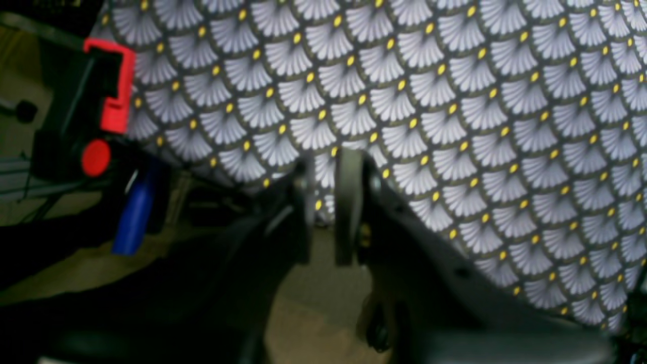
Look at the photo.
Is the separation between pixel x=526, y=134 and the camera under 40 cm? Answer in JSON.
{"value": true}
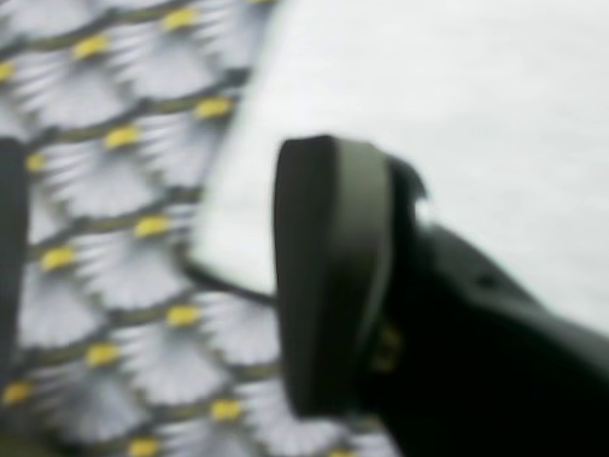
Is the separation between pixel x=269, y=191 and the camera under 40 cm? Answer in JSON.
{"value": true}
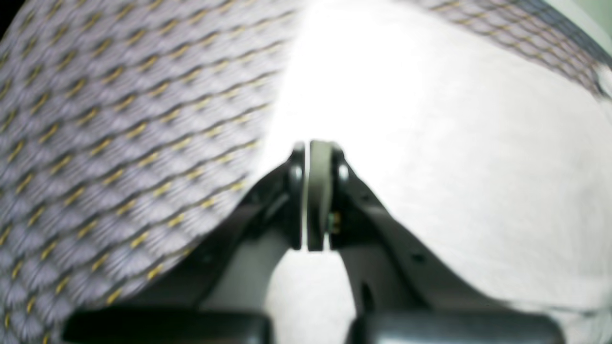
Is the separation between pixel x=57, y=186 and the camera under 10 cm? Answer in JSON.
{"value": false}
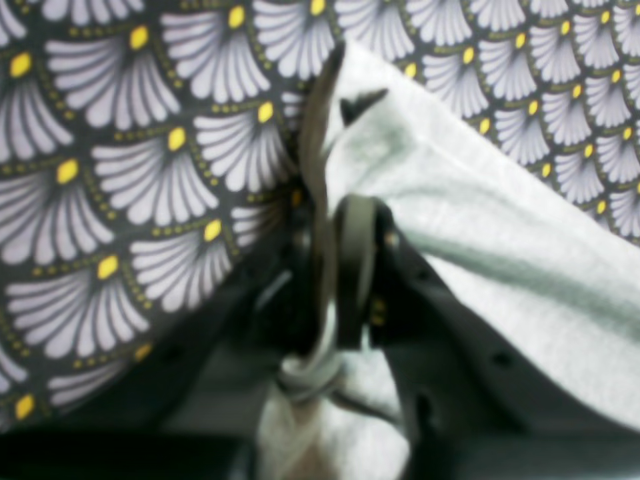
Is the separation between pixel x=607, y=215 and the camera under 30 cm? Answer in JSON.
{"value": true}
